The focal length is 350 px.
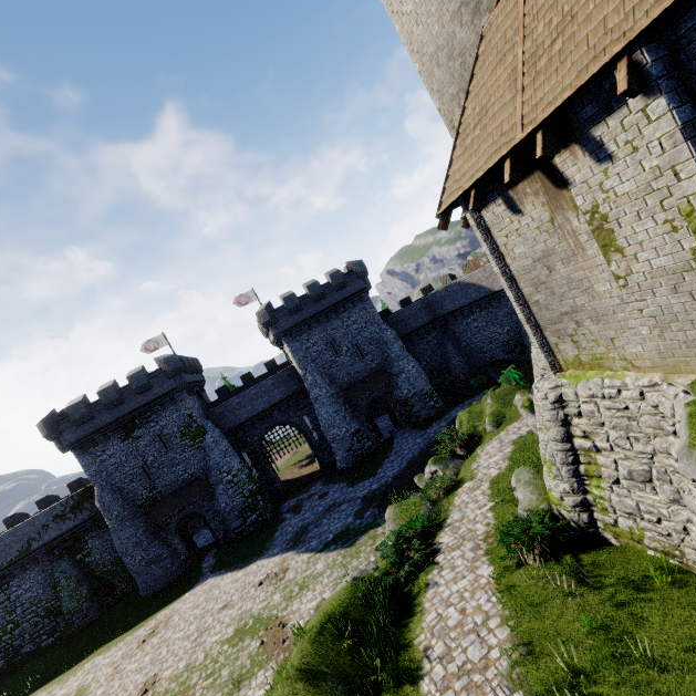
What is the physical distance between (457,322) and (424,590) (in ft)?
96.9

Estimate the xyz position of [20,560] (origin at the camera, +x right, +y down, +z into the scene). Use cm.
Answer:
(-2831, 1836, 3059)

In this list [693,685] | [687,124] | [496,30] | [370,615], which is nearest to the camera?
[687,124]

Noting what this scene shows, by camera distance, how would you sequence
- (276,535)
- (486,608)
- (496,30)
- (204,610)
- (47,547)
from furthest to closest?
1. (47,547)
2. (276,535)
3. (204,610)
4. (486,608)
5. (496,30)

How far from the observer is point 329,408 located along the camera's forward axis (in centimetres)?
3379

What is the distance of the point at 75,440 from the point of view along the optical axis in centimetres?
2926

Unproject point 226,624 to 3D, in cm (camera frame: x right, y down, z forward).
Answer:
(-681, 1547, 1988)

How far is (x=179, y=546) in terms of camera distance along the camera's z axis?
101ft

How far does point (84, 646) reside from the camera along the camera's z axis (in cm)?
2642

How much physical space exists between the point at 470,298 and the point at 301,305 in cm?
1667

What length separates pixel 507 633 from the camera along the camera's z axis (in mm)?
8611

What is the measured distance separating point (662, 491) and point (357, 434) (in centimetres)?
2733

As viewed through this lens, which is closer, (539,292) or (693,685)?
(693,685)

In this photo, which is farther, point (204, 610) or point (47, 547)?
point (47, 547)

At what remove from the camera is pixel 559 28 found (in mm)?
6222

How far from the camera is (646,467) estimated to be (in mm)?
8110

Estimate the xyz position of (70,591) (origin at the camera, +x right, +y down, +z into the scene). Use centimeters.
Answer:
(-2381, 2087, 3039)

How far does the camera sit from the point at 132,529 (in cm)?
2957

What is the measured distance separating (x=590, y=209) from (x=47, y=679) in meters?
40.3

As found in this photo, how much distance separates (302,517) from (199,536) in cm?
1586

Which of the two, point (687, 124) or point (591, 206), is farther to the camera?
point (591, 206)

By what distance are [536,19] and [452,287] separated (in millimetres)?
29846

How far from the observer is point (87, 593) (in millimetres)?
31022
